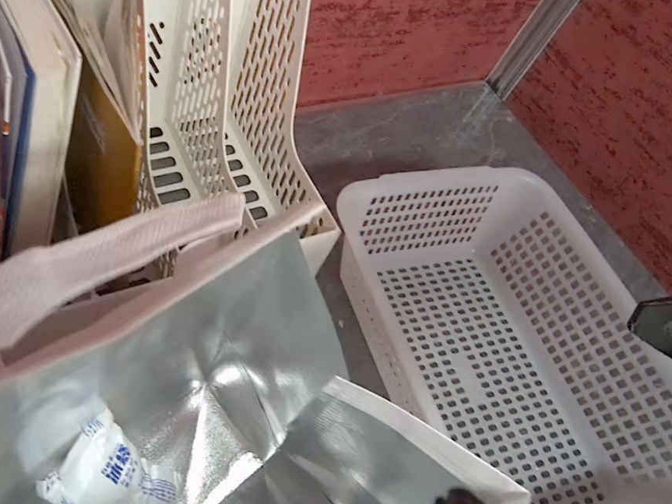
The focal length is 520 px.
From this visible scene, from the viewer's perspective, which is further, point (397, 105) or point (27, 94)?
point (397, 105)

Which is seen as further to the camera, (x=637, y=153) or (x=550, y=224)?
(x=637, y=153)

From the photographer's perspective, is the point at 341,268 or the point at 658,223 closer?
the point at 341,268

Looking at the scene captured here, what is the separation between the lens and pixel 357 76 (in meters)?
0.783

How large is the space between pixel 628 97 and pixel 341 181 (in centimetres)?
43.4

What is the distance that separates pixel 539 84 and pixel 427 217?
0.440 m

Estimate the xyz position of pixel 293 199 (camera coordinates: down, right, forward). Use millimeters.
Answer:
(-54, -50, 576)

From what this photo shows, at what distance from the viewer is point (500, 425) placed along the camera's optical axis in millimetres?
581

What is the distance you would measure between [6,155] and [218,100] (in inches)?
8.55

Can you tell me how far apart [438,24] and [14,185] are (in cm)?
63.0

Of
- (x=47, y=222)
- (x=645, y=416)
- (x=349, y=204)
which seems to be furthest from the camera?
(x=645, y=416)

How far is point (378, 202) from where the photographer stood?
56.5cm

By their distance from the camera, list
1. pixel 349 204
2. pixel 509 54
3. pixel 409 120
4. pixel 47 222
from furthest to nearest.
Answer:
pixel 509 54
pixel 409 120
pixel 349 204
pixel 47 222

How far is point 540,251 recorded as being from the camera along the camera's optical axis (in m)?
0.640

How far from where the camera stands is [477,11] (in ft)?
2.641

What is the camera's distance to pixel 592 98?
877 mm

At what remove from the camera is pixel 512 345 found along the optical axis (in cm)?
63.9

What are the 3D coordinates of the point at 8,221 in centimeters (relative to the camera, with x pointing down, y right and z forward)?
(-2.2, -26.1, 37.2)

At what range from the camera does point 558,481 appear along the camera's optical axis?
0.573 meters

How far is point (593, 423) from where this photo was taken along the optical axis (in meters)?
0.603

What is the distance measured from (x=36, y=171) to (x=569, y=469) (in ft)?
1.819

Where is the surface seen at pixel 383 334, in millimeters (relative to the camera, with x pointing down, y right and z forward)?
(65, 34, 481)

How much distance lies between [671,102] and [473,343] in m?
0.437
